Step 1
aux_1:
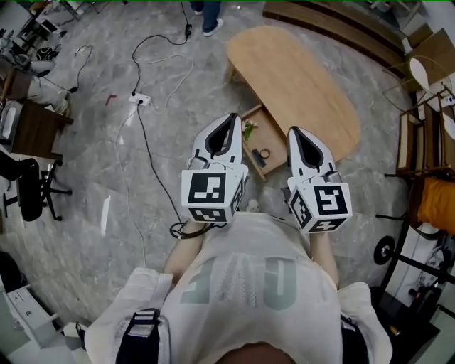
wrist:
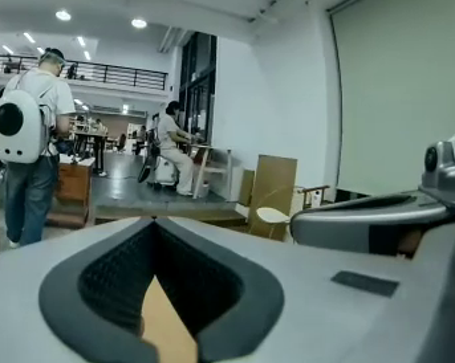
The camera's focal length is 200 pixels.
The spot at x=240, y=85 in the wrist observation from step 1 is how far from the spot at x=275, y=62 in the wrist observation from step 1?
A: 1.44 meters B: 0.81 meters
B
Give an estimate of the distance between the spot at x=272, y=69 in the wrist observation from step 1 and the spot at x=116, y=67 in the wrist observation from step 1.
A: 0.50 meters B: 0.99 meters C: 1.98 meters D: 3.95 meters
D
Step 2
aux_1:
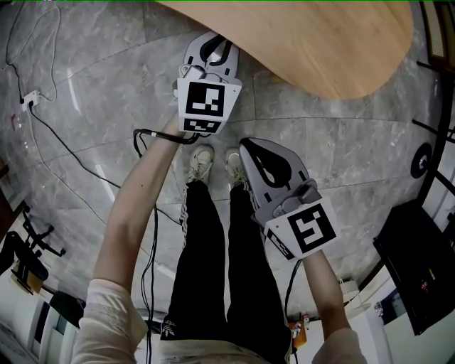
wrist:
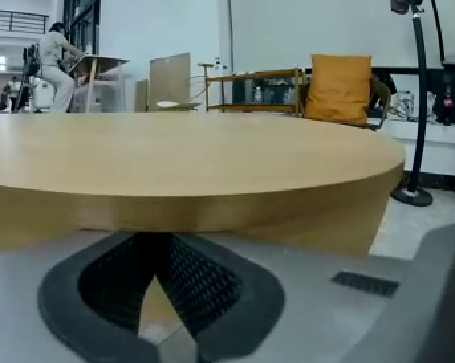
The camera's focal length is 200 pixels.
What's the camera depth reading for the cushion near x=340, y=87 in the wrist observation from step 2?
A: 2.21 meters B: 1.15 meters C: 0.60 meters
B
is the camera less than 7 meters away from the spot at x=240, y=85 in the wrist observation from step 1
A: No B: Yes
B
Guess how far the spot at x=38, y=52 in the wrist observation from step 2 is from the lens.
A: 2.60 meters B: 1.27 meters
B
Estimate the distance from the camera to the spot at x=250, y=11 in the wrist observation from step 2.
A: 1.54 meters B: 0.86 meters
A
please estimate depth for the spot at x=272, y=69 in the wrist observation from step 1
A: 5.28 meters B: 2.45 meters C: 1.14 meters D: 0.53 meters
B
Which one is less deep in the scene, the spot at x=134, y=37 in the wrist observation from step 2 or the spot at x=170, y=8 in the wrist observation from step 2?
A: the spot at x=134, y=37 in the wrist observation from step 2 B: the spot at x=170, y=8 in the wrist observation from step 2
B
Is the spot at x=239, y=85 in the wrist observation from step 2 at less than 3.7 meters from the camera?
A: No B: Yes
B
